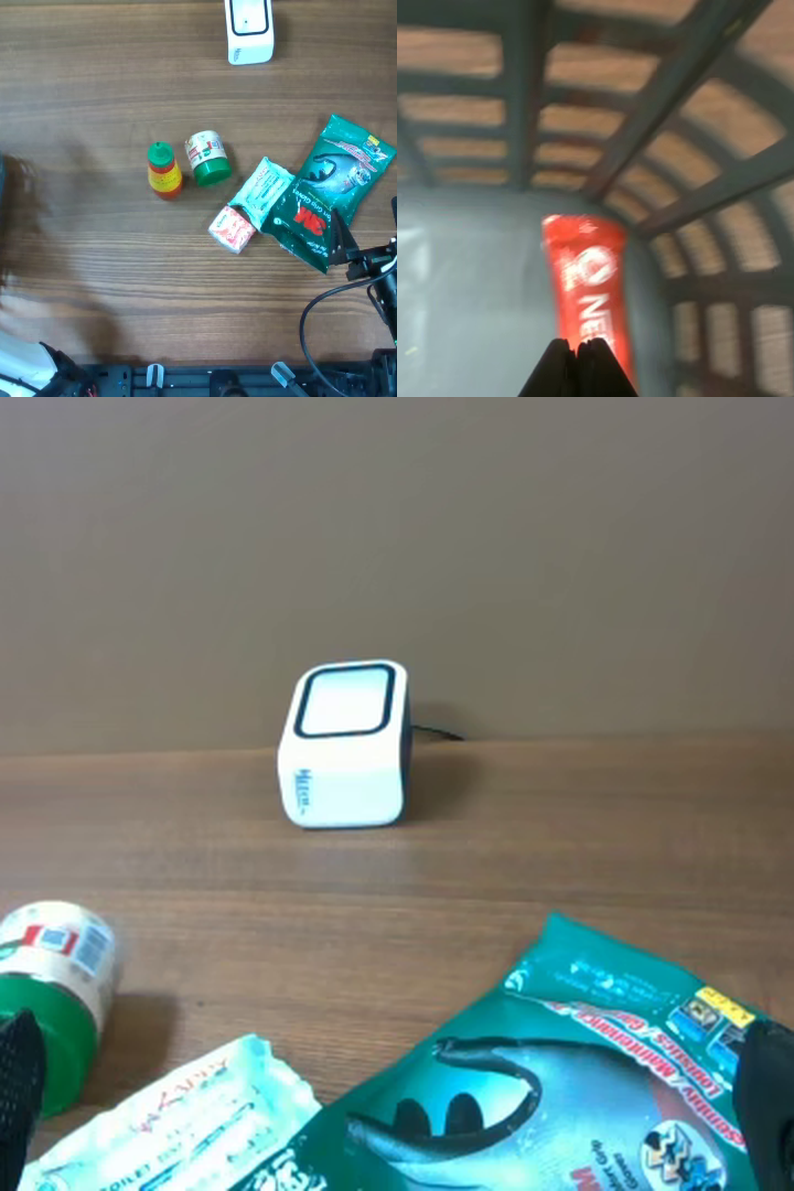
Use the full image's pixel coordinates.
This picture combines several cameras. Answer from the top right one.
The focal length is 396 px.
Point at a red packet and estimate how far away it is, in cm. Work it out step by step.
Position in the image: (588, 285)
Opposite edges: (557, 302), (624, 297)
Size in the image = √((624 - 557)² + (302 - 297)²) = 67 px
Real size ≈ 2.6 cm
Distance from the camera = focal length · real size / size in the image = 396 · 2.6 / 67 = 15.4 cm
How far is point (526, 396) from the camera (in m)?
0.07
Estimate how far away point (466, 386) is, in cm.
15.3
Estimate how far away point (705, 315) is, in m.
0.13
